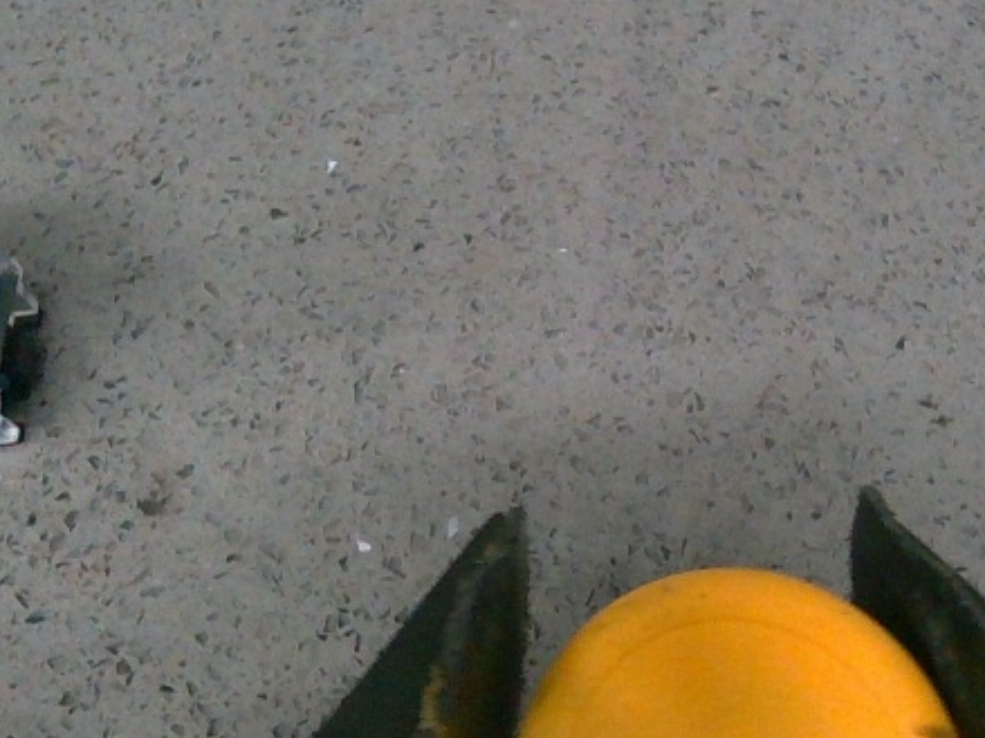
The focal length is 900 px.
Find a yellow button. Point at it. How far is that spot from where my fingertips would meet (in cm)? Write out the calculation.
Where the fingertips would meet: pixel (682, 504), depth ~ 10.2 cm
Yellow button: pixel (734, 718), depth ~ 7.1 cm
Ahead = object depth - fingertip depth = 7.1 - 10.2 = -3.1 cm
Right of the fingertips ~ 0.1 cm
Down from the fingertips ~ 1.2 cm
Total distance = sqrt(ahead**2 + right**2 + down**2) = sqrt((-3.1)**2 + 0.1**2 + 1.2**2) = 3.3 cm
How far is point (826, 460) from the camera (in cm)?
17.0
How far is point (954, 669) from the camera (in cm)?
7.4
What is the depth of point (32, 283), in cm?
17.5
